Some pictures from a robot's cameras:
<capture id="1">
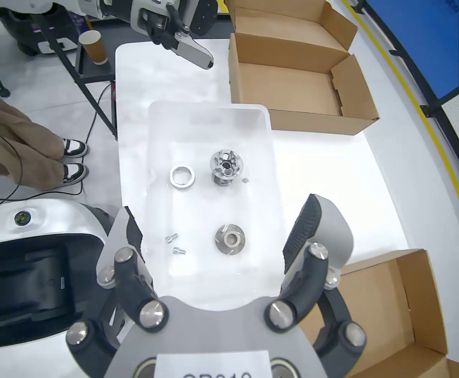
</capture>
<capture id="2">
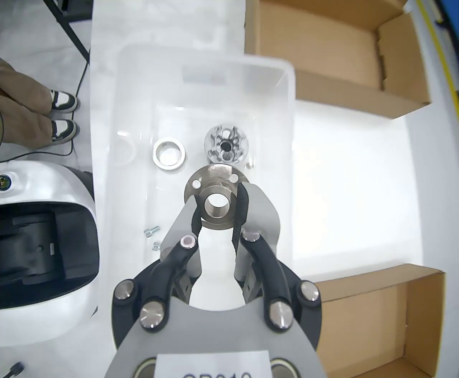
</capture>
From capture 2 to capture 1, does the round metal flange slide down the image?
yes
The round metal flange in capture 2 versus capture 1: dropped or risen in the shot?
risen
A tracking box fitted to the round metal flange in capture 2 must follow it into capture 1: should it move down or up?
down
